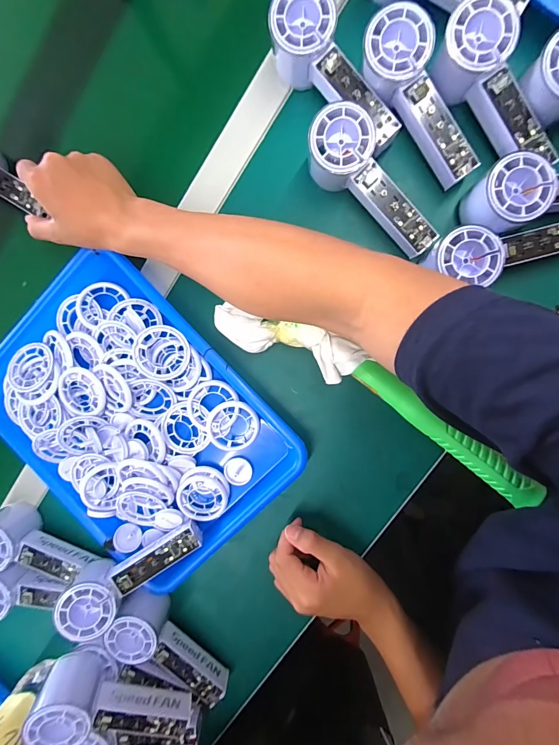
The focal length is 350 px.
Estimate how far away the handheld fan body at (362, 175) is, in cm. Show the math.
Edges: (324, 106), (412, 259)
Actual span ~ 16.7 cm
Span in the image = sqrt((412 - 324)**2 + (259 - 106)**2) = 177 px
Distance = focal length * actual span / span in the image = 350 * 16.7 / 177 = 33.0 cm
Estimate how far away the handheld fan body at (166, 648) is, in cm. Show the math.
Edges: (107, 629), (226, 690)
Actual span ~ 14.9 cm
Span in the image = sqrt((226 - 107)**2 + (690 - 629)**2) = 134 px
Distance = focal length * actual span / span in the image = 350 * 14.9 / 134 = 38.9 cm
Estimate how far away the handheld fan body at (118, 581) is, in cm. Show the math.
Edges: (62, 636), (189, 521)
Actual span ~ 18.8 cm
Span in the image = sqrt((189 - 62)**2 + (636 - 521)**2) = 171 px
Distance = focal length * actual span / span in the image = 350 * 18.8 / 171 = 38.5 cm
